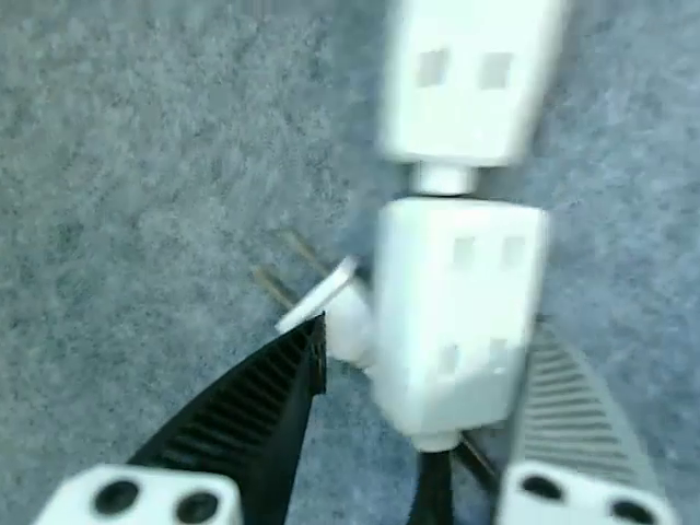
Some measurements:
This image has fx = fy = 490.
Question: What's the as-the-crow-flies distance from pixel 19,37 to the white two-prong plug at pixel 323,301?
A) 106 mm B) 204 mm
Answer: A

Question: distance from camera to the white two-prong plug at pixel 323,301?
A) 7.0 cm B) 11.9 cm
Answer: B

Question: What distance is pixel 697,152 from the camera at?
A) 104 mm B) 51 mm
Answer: A

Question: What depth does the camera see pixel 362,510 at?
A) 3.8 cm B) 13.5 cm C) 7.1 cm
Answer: B

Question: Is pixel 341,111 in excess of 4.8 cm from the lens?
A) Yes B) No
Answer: A

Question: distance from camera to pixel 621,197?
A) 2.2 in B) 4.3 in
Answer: B

